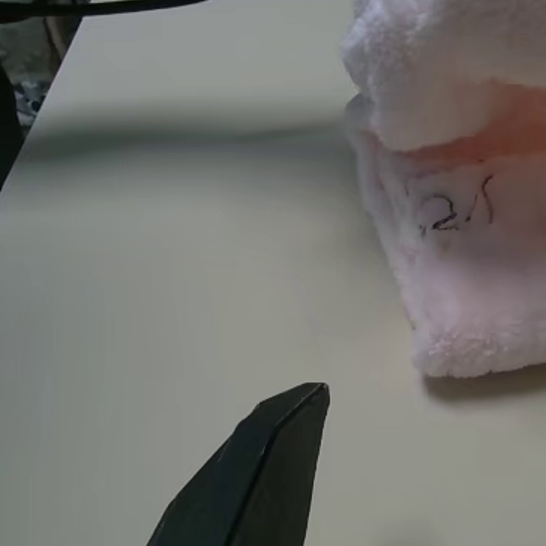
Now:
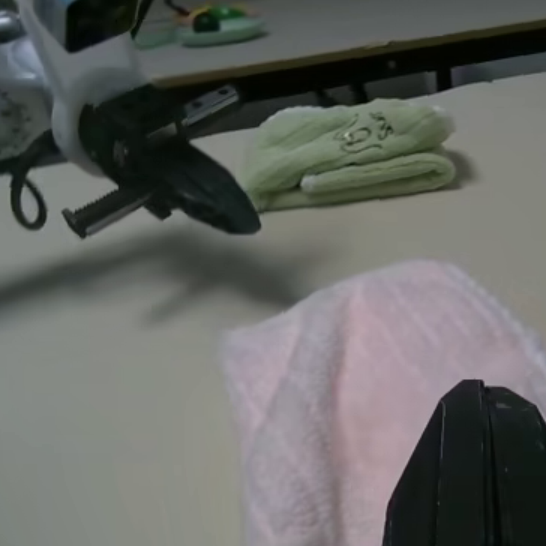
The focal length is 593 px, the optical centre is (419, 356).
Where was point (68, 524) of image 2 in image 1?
[205, 269]
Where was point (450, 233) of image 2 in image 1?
out of view
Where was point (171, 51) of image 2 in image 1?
out of view
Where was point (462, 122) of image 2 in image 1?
out of view
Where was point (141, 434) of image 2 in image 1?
[271, 204]
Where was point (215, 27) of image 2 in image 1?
out of view
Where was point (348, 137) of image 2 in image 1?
out of view
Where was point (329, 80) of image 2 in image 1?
out of view
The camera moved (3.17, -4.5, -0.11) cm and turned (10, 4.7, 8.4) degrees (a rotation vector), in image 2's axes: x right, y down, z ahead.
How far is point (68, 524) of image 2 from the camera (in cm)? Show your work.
Match in image 1: (205, 269)
Lens distortion: small
With the camera's turn undone = (205, 269) rotated by (-10, -4.7, -8.4) degrees = (147, 408)
Parallax in y = 408 − 524 = -116 px
Pixels from centre = 408 − 356 = 52 px
Depth = (focal length × move down − pixels from centre × move ahead) / parallax = (593 × (-4.5) − 52 × (-0.11)) / (-116) = (-2668.5 − (-5.72)) / (-116) = -2662.78 / (-116) = 23.0 cm
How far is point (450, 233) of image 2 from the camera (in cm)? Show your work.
Match in image 1: out of view, so can't triangulate
Depth ≈ 41.8 cm
